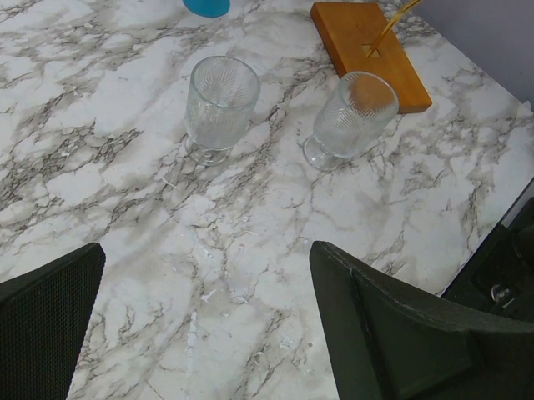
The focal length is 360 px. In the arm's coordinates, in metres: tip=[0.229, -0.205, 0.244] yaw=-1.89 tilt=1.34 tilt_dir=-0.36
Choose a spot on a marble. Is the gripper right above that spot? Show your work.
Marble: at (52, 170)
Spot straight below the gripper: (173, 329)
Offset right in the image ≈ -0.142 m
Offset up in the image ≈ 0.163 m
Image right, in the arm's axes = (cos(yaw), sin(yaw)) = (cos(-1.89), sin(-1.89)) = (-0.314, -0.949)
Image up, in the arm's axes = (-sin(yaw), cos(yaw)) = (0.949, -0.314)
Move = offset right · image right + offset up · image up = -0.142 · (-0.314, -0.949) + 0.163 · (0.949, -0.314) = (0.199, 0.084) m
New position = tip + move = (0.229, -0.205) + (0.199, 0.084) = (0.428, -0.121) m
Length of the move = √(0.199² + 0.084²) = 0.216 m
Lined up (within 0.02 m)? 0.216 ≥ 0.02, so no
